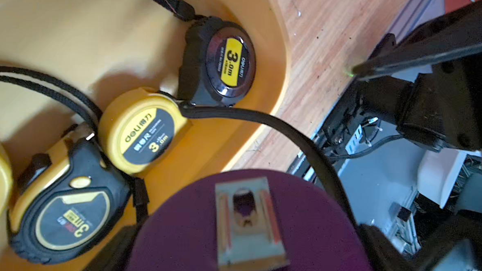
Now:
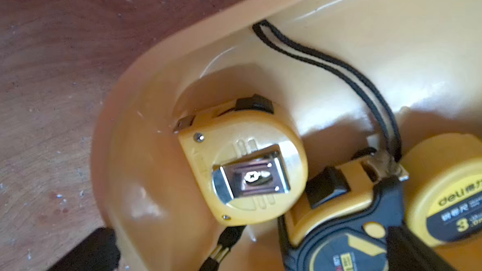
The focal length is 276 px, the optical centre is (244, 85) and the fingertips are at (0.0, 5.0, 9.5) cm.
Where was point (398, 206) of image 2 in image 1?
[93, 157]
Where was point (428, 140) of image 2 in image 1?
[113, 102]
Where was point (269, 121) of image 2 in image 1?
out of view
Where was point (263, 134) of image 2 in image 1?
out of view
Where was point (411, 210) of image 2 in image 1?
[110, 154]
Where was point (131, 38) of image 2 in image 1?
out of view
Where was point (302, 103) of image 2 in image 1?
out of view
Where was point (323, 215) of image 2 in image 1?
[31, 194]
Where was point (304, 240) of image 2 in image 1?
[21, 222]
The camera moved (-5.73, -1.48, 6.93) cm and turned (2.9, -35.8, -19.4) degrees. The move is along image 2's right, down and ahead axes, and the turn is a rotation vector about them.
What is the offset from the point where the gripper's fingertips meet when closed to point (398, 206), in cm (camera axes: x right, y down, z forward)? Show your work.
Match in image 1: (93, 157)
Lens distortion: small
Corrected for the turn = (93, 157) rotated by (-2.9, 35.8, 19.4) degrees = (260, 141)
Disparity in x = 260 - 398 = -138 px
Pixels from centre = 260 - 244 = 16 px
Depth = (focal length * move right - pixels from centre * move ahead) / disparity = (276 * (-5.73) - 16 * 6.93) / (-138) = (-1581.48 - 110.88) / (-138) = -1692.36 / (-138) = 12.3 cm
Right of the camera: about 6.9 cm
Down from the camera: about 5.1 cm
Offset = (right, down, depth) - fingertips = (6.9, 5.1, 12.3) - (0.0, 5.0, 9.5) = (6.9, 0.1, 2.8) cm
Between the fingers? no
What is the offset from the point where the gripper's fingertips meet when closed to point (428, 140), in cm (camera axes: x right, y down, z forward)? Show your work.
Match in image 1: (113, 102)
Lens distortion: small
Corrected for the turn = (113, 102) rotated by (-2.9, 35.8, 19.4) degrees = (291, 102)
Disparity in x = 291 - 428 = -137 px
Pixels from centre = 291 - 244 = 47 px
Depth = (focal length * move right - pixels from centre * move ahead) / disparity = (276 * (-5.73) - 47 * 6.93) / (-137) = (-1581.48 - 325.71) / (-137) = -1907.19 / (-137) = 13.9 cm
Right of the camera: about 9.3 cm
Down from the camera: about 2.6 cm
Offset = (right, down, depth) - fingertips = (9.3, 2.6, 13.9) - (0.0, 5.0, 9.5) = (9.3, -2.4, 4.4) cm
Between the fingers? no
